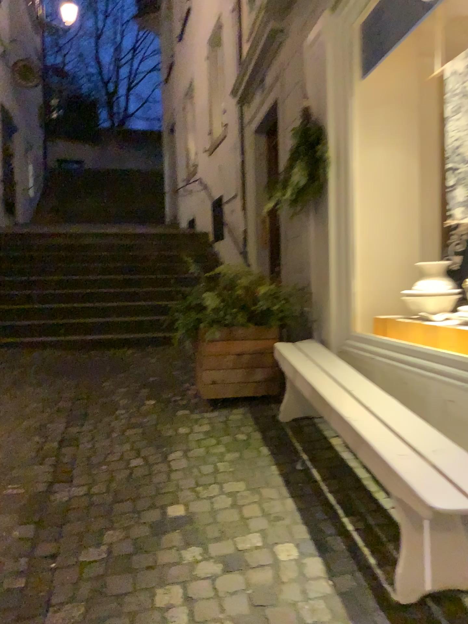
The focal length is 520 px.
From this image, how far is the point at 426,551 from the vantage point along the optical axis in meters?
1.64

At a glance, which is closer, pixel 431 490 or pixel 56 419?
pixel 431 490

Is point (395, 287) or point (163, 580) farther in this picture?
point (395, 287)

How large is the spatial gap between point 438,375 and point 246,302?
4.88 feet

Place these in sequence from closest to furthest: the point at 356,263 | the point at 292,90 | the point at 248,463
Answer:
1. the point at 248,463
2. the point at 356,263
3. the point at 292,90

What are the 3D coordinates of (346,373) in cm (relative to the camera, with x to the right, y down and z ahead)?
(55, 33, 253)

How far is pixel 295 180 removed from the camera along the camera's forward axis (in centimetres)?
310

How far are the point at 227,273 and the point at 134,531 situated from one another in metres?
1.86

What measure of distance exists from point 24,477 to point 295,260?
216cm

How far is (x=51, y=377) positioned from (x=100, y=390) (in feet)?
1.82

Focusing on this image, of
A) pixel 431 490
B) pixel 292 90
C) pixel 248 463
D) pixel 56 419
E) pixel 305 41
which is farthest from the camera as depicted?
pixel 292 90

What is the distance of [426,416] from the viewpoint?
212 centimetres

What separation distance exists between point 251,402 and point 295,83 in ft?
7.90

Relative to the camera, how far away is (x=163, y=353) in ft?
15.9

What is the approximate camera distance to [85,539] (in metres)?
2.06

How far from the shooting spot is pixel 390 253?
3111 mm

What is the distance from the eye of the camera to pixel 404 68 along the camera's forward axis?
3.06 m

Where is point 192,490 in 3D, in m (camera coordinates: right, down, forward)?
(-0.19, 0.85, 2.37)

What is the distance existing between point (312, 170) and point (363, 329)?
103 cm

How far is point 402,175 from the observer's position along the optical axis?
3102 millimetres

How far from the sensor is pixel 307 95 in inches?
143

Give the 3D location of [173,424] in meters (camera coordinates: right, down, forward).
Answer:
(-0.37, 0.73, 3.17)

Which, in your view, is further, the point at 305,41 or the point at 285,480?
the point at 305,41
